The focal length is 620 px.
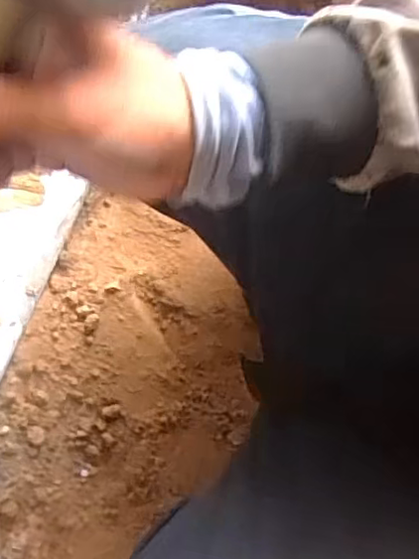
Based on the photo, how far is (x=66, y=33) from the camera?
23.9 centimetres

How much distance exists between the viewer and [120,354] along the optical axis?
75.9cm

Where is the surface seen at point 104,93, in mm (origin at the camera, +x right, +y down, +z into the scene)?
(-41, -73, 234)

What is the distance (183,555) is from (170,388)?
0.903 ft

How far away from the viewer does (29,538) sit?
704 mm

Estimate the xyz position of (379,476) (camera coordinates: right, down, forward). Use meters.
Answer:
(0.111, 0.133, 0.466)

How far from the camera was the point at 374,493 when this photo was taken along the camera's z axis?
469mm

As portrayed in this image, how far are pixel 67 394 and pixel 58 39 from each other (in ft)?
1.842

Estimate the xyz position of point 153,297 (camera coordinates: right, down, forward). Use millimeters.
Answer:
(-74, 21, 774)

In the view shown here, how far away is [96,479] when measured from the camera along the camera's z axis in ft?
2.391

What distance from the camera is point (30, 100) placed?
0.225 m

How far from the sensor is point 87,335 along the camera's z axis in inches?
29.58

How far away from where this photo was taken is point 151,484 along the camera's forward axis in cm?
73.6

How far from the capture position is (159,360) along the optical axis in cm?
76.9
